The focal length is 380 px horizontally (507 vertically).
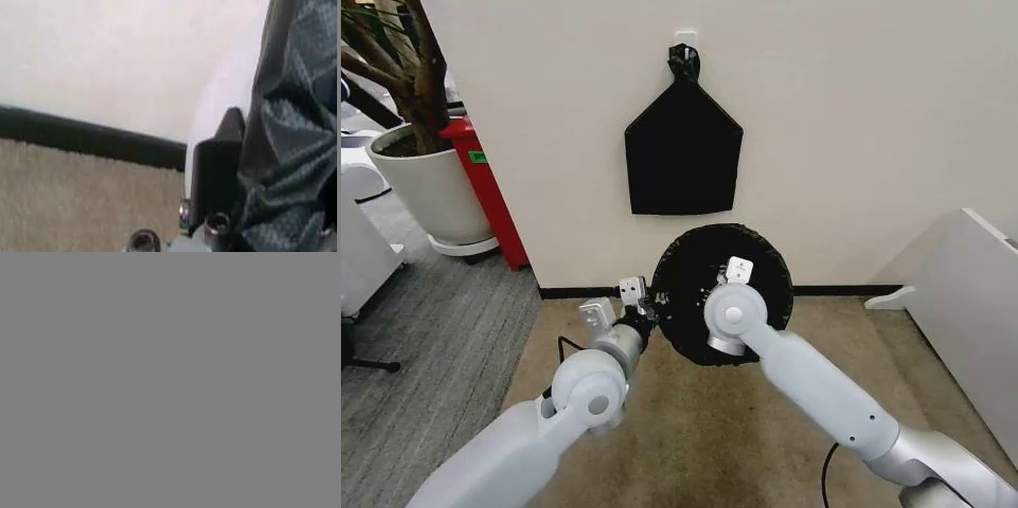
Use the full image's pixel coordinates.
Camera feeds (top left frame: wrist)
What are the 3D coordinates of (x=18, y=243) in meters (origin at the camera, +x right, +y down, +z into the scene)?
(-0.205, 0.121, 0.544)

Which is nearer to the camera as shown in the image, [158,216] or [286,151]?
[286,151]

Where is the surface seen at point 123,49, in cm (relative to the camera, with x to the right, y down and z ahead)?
(-6.2, -8.2, 55.2)

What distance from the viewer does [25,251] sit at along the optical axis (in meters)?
0.542

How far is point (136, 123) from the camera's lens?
2.105 feet

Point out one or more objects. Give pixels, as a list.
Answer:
- trash bin (231, 87)

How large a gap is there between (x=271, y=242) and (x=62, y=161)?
0.589 meters

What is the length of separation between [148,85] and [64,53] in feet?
0.418

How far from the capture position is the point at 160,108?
62.9cm

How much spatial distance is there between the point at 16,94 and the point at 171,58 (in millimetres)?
227

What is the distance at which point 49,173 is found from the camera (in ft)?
2.025

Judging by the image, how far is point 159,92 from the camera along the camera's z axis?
608mm

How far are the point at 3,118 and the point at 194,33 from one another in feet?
0.983

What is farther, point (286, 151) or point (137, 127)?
point (137, 127)

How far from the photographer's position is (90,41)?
1.761 ft

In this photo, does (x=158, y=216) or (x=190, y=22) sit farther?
(x=158, y=216)

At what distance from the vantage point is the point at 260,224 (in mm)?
82

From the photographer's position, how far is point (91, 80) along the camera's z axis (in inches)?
22.74
